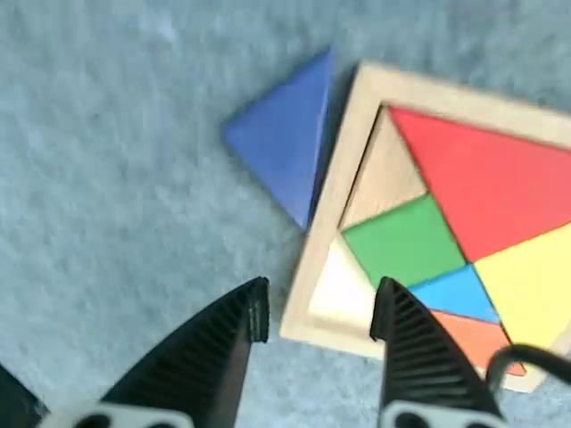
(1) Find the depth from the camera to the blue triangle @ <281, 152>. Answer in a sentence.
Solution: In camera coordinates, the blue triangle @ <281, 152> has a depth of 142 millimeters.
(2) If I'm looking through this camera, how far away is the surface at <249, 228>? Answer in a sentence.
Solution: The distance from the camera to the surface at <249, 228> is 163 millimeters.
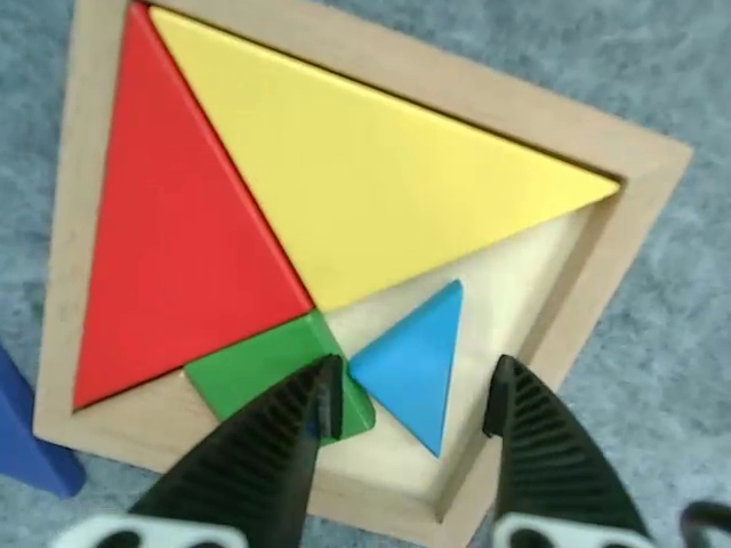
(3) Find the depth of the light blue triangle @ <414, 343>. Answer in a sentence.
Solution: In camera coordinates, the light blue triangle @ <414, 343> has a depth of 121 millimeters.
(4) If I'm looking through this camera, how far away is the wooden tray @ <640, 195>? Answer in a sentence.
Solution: The distance from the camera to the wooden tray @ <640, 195> is 108 millimeters.
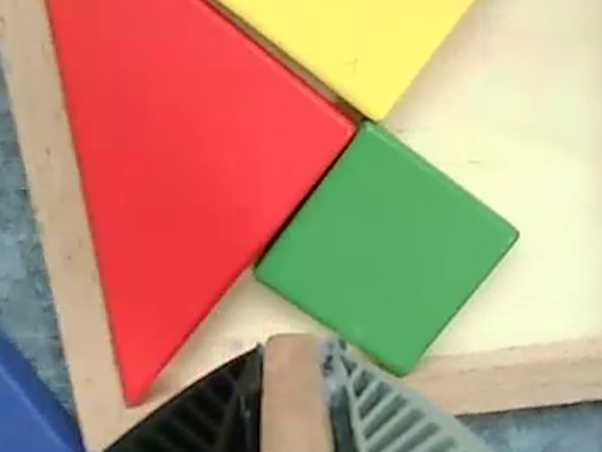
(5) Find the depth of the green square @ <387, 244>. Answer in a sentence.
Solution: In camera coordinates, the green square @ <387, 244> has a depth of 140 millimeters.
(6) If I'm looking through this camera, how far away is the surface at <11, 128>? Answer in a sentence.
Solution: The distance from the camera to the surface at <11, 128> is 146 millimeters.
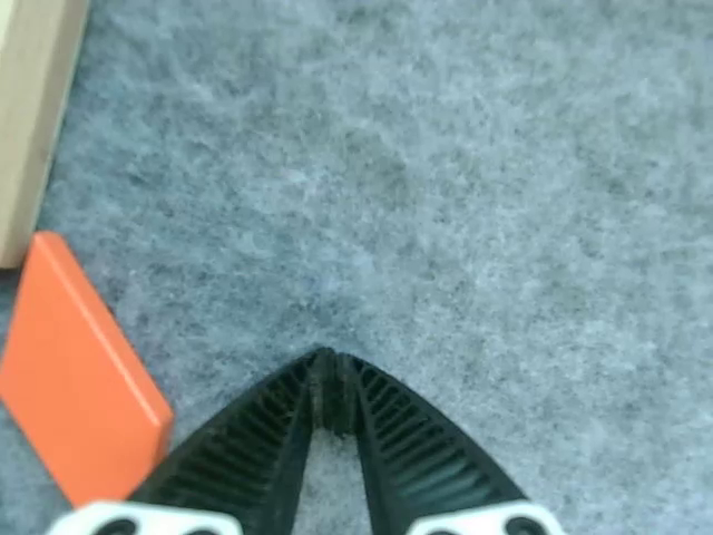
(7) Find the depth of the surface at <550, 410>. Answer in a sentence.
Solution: In camera coordinates, the surface at <550, 410> has a depth of 144 millimeters.
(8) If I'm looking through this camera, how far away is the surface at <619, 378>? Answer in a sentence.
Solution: The distance from the camera to the surface at <619, 378> is 144 millimeters.
